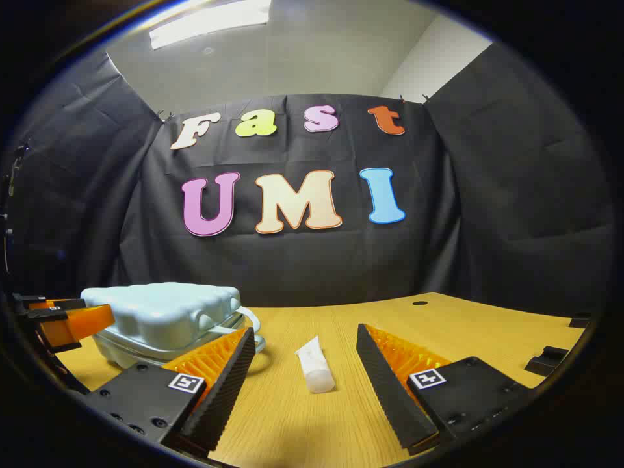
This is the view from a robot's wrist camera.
Find the distance between the spot at pixel (330, 142) and the camera. Give it in cm. Just the number. Answer: 107.0
What's the range from the camera to the spot at pixel (469, 171)? Give it in cm. Just the number. Answer: 89.3
Compute the depth of the spot at pixel (350, 99) in camera coordinates. Give it in cm. Just the number. Answer: 118.6
whether the spot at pixel (333, 125) is farther from the viewer than the spot at pixel (136, 221)
Answer yes or no. Answer: yes
Camera distance of the spot at pixel (359, 165)? Give it in cm. Just the number. Answer: 103.0
